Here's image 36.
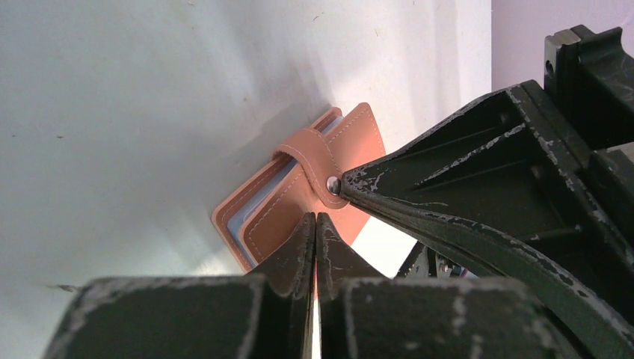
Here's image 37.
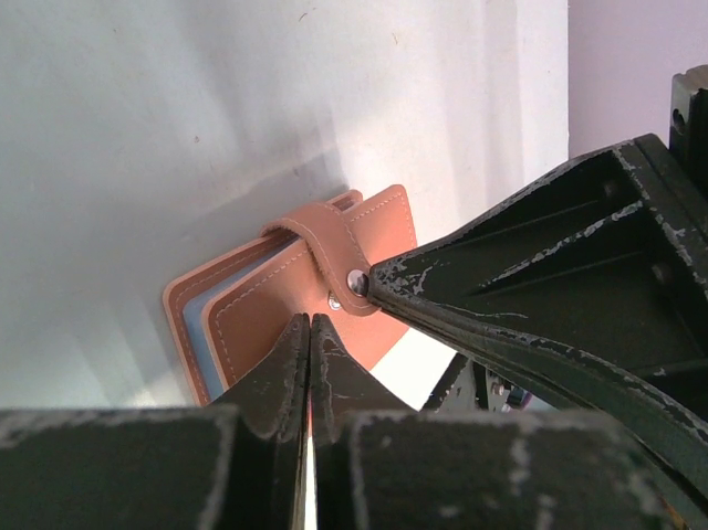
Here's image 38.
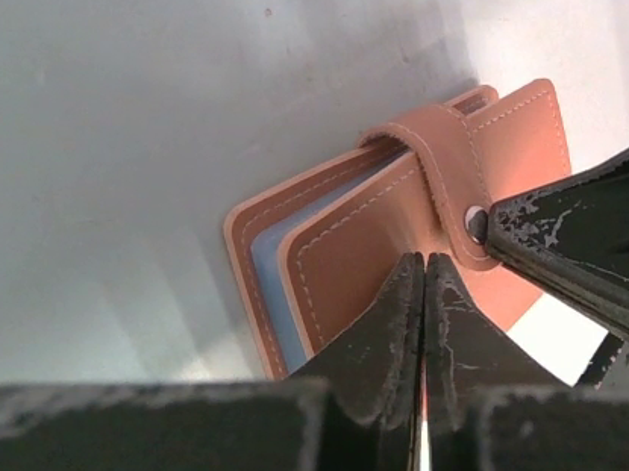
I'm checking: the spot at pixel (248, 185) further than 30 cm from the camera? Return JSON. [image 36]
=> {"result": false}
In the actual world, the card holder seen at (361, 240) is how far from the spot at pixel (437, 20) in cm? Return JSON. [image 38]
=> {"result_cm": 8.2}
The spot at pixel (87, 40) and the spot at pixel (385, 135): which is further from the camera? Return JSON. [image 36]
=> {"result": "spot at pixel (385, 135)"}
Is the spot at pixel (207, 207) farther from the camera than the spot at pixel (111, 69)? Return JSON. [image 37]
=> {"result": true}
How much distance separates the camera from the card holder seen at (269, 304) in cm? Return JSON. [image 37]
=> {"result_cm": 13.8}
